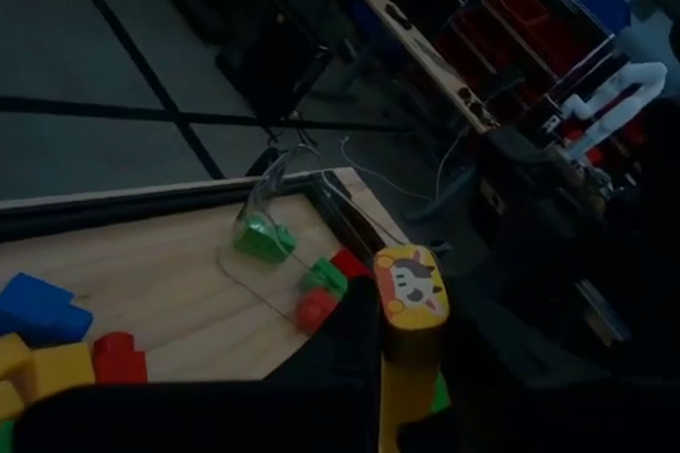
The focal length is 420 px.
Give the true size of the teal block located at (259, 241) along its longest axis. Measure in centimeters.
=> 6.4 centimeters.
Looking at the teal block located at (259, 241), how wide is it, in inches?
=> 1.6 inches.
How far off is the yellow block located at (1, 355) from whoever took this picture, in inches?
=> 10.6 inches.
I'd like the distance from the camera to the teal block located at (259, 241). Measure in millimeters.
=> 486 millimeters.
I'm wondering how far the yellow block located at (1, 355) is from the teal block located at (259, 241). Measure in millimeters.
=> 251 millimeters.
